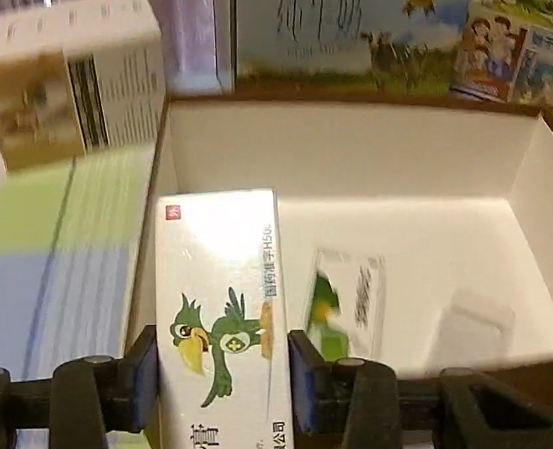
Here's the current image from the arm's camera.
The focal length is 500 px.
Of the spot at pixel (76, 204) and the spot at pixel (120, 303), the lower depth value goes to the spot at pixel (120, 303).
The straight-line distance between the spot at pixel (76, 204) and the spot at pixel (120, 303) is 128 millimetres.
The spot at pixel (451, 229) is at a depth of 451 millimetres.
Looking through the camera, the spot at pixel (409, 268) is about 417 millimetres away.
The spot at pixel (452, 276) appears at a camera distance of 413 millimetres.
